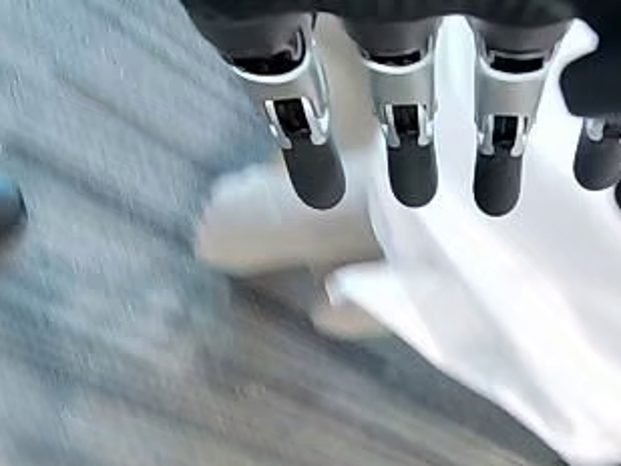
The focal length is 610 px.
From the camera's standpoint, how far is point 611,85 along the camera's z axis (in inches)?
2.30

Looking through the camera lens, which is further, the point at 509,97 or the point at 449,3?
the point at 509,97

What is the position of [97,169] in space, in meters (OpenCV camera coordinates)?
(-0.177, -0.052, 0.583)

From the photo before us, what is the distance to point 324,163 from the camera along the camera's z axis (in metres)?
0.169

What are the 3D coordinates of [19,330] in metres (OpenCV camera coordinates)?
(-0.233, 0.083, 0.561)

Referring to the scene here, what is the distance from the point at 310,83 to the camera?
5.44 inches

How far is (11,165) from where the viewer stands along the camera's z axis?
1.845 feet

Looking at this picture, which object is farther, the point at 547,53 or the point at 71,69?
the point at 71,69

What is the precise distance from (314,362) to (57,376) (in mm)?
228

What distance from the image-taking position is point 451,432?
0.712m

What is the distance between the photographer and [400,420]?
685 millimetres

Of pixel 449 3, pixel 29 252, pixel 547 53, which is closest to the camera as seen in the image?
pixel 449 3

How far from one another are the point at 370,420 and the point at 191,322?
0.225 metres

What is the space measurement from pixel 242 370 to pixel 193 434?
0.239ft

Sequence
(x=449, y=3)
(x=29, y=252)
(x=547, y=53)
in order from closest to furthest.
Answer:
(x=449, y=3)
(x=547, y=53)
(x=29, y=252)

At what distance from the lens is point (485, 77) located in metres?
0.136

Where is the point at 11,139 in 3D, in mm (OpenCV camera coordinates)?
(-233, -73, 562)

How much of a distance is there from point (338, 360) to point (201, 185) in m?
0.226

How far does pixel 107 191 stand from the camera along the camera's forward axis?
585 millimetres

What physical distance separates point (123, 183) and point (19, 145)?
0.260ft

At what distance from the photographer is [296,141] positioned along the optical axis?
6.29 inches

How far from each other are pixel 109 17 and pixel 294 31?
0.517 metres
